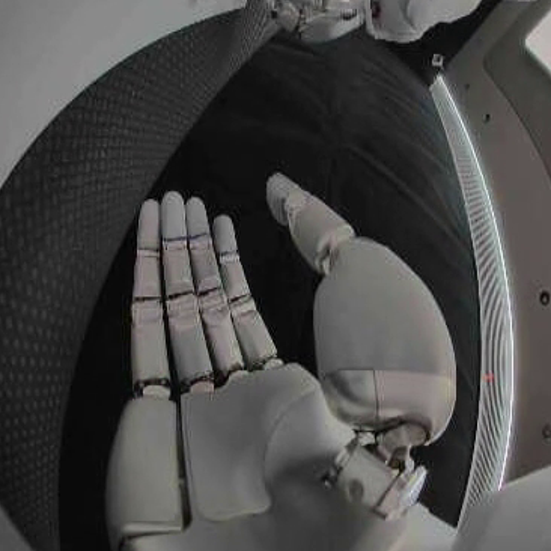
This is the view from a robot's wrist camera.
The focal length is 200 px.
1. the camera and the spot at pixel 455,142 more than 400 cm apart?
No.
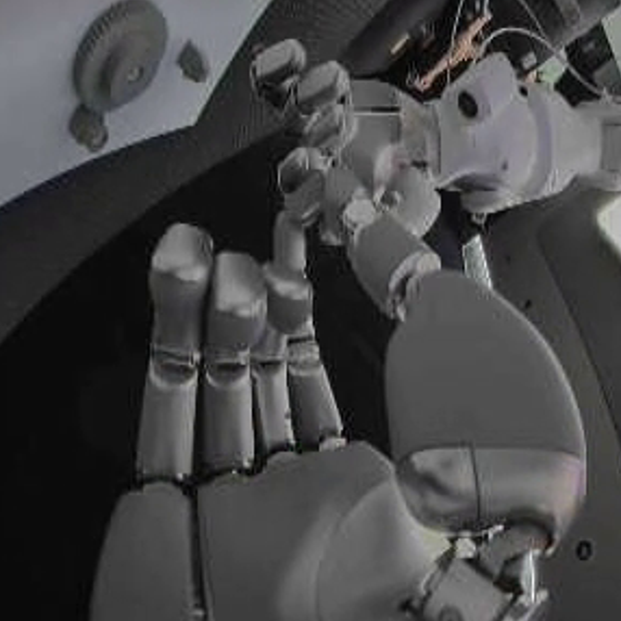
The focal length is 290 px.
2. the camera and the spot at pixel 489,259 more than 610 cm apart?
No.
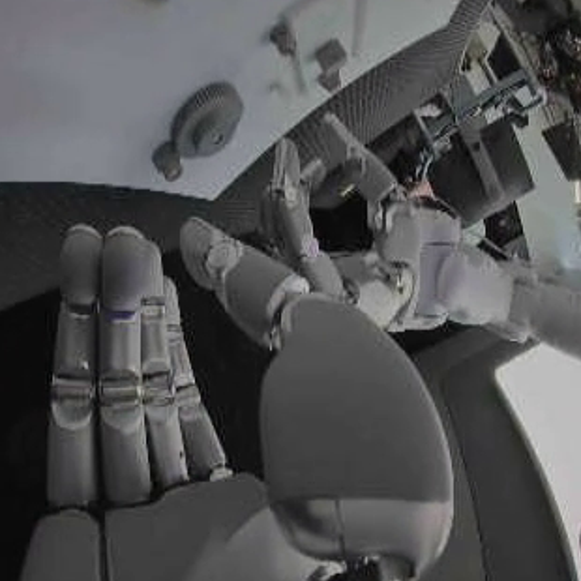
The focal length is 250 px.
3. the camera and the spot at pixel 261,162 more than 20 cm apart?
Yes.
